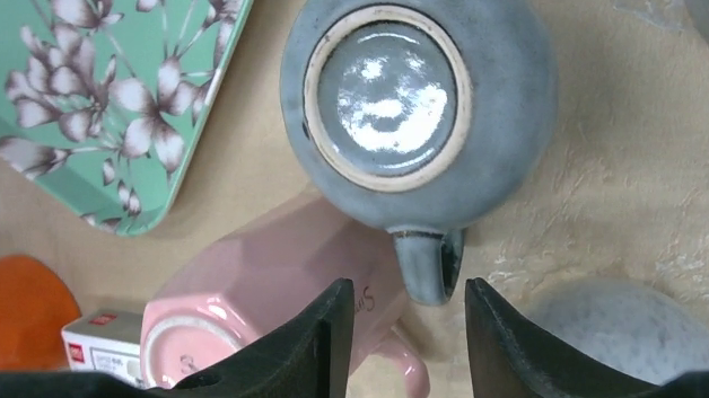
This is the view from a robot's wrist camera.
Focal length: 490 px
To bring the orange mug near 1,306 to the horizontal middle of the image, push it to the right.
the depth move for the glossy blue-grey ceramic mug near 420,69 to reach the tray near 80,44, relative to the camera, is farther
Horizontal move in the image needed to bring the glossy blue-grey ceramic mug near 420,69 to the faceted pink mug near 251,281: left.
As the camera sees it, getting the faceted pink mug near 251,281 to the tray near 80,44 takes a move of 12.8 cm to the left, 12.1 cm up and 10.1 cm forward.
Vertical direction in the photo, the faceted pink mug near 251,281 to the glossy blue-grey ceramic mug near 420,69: up.
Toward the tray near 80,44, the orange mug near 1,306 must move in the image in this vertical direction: up.
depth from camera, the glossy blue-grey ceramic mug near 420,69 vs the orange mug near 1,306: closer
